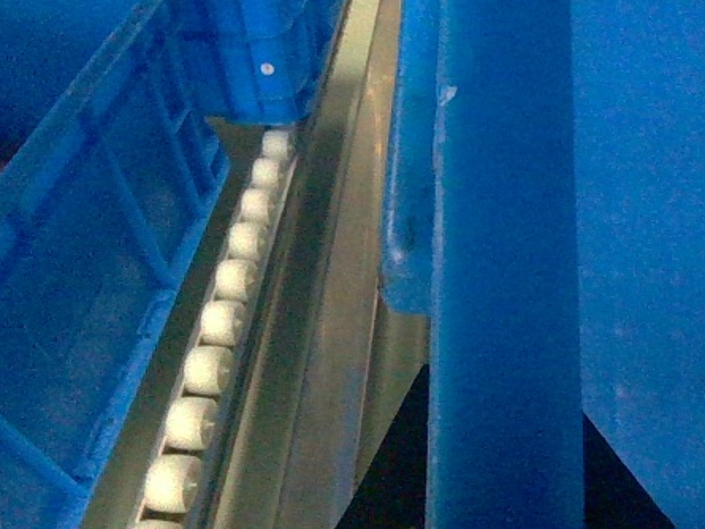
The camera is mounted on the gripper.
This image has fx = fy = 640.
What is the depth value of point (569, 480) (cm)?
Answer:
~6.3 centimetres.
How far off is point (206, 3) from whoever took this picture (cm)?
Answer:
~46.4 centimetres.
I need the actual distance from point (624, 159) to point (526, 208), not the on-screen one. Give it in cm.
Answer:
~19.5 centimetres.
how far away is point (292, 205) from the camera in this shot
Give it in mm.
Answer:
~532 millimetres.
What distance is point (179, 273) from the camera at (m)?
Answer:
~0.440 metres.
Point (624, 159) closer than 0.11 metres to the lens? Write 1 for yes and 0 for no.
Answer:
0
